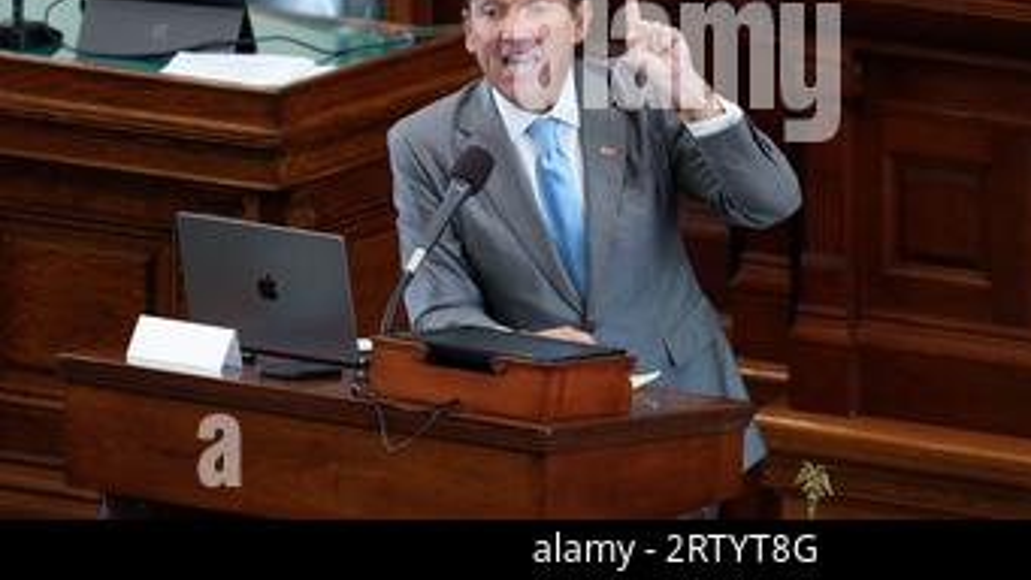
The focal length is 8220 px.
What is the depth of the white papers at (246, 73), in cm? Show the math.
Edge pixels: (162, 68), (329, 71)
Physical span parallel to the image plane ~ 26.9 cm
Span in pixels = sqrt((329 - 162)**2 + (71 - 68)**2) = 167 px
Depth = focal length * physical span / span in pixels = 8220 * 26.9 / 167 = 1324.1 cm
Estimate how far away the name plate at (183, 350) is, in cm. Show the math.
Edge pixels: (129, 339), (241, 356)
Physical span parallel to the image plane ~ 14.7 cm
Span in pixels = sqrt((241 - 129)**2 + (356 - 339)**2) = 113 px
Depth = focal length * physical span / span in pixels = 8220 * 14.7 / 113 = 1069.3 cm
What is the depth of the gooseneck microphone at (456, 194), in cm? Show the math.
Edge pixels: (489, 153), (379, 332)
Physical span parallel to the image plane ~ 26.9 cm
Span in pixels = sqrt((489 - 379)**2 + (332 - 153)**2) = 210 px
Depth = focal length * physical span / span in pixels = 8220 * 26.9 / 210 = 1052.9 cm
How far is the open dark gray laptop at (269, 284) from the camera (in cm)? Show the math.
Edge pixels: (183, 294), (353, 294)
Physical span parallel to the image plane ~ 22.3 cm
Span in pixels = 353 - 183 = 170 px
Depth = focal length * physical span / span in pixels = 8220 * 22.3 / 170 = 1078.3 cm
